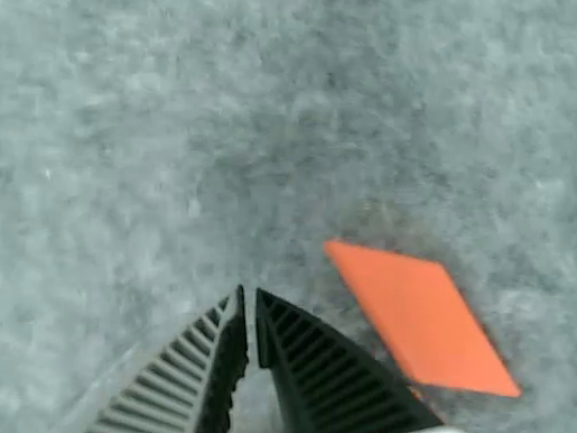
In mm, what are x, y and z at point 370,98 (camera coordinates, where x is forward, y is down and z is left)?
(136, -32, -22)

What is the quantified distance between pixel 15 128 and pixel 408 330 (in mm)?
120

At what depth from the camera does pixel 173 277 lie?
0.461 feet

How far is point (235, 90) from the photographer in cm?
13.7

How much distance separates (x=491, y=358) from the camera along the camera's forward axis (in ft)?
0.455

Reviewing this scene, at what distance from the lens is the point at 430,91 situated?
5.35 inches

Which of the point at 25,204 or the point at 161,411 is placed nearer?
the point at 161,411

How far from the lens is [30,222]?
0.463 ft

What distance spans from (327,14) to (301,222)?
0.181ft

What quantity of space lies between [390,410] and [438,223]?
0.214 feet

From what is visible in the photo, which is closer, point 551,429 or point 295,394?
point 295,394

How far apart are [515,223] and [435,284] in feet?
0.091

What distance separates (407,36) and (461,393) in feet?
0.326

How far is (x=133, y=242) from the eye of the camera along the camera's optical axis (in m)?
0.140

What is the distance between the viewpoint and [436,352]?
0.138 m

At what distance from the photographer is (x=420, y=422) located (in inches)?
3.21

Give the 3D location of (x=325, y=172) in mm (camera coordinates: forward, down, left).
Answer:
(137, -12, -10)

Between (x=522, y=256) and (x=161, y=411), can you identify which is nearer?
(x=161, y=411)

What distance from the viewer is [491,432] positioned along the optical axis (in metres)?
0.141

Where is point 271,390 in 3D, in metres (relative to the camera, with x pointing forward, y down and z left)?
(0.141, 0.049, 0.005)

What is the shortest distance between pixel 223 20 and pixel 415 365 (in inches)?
4.18
